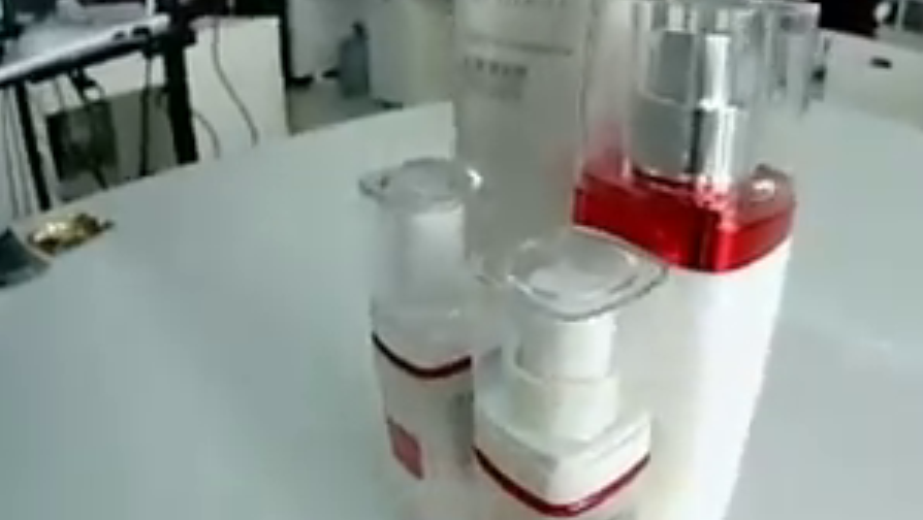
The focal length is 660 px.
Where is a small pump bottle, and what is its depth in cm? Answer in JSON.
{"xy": [559, 425], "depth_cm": 10.7}
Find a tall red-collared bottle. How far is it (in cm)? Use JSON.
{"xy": [692, 78], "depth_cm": 10.7}
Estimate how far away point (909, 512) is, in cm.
19.8
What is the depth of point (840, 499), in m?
0.207
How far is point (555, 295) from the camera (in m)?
0.104
